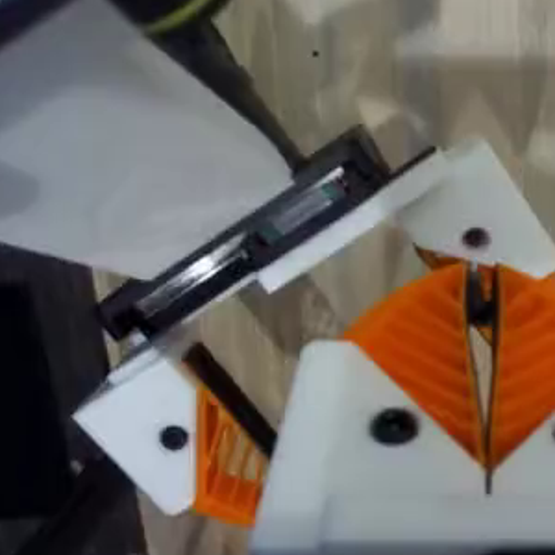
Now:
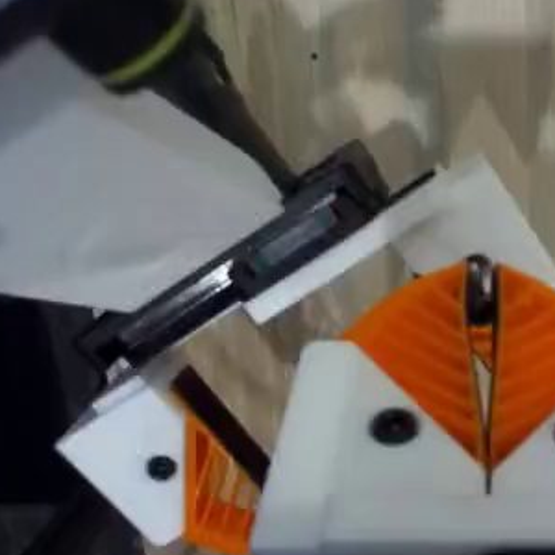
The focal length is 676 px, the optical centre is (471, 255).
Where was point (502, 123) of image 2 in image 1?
[497, 117]
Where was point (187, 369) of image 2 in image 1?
[199, 343]
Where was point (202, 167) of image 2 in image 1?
[222, 133]
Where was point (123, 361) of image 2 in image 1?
[137, 332]
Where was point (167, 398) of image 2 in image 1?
[180, 369]
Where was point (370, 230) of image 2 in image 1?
[376, 202]
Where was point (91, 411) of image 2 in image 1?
[107, 382]
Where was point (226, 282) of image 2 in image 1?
[239, 252]
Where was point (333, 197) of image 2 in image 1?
[340, 170]
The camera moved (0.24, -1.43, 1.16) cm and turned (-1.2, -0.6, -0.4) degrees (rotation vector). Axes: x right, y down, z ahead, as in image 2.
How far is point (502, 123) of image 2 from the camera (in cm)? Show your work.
Same point in image 1: (497, 117)
Lens distortion: small
Without the rotation = (497, 117) rotated by (1.2, 0.6, 0.4) degrees = (505, 102)
Disparity in y = 102 - 123 = -21 px
Pixels from centre = 102 - 255 = -153 px
Depth = (focal length * move down - pixels from centre * move ahead) / disparity = (676 * (-1.43) - (-153) * 1.16) / (-21) = (-966.68 - (-177.48)) / (-21) = -789.2 / (-21) = 37.6 cm
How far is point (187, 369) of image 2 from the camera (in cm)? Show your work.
Same point in image 1: (199, 343)
Lens distortion: small
Without the rotation = (199, 343) rotated by (1.2, 0.6, 0.4) degrees = (207, 326)
Disparity in y = 326 - 369 = -43 px
Pixels from centre = 326 - 255 = 71 px
Depth = (focal length * move down - pixels from centre * move ahead) / disparity = (676 * (-1.43) - 71 * 1.16) / (-43) = (-966.68 - 82.36) / (-43) = -1049.04 / (-43) = 24.4 cm
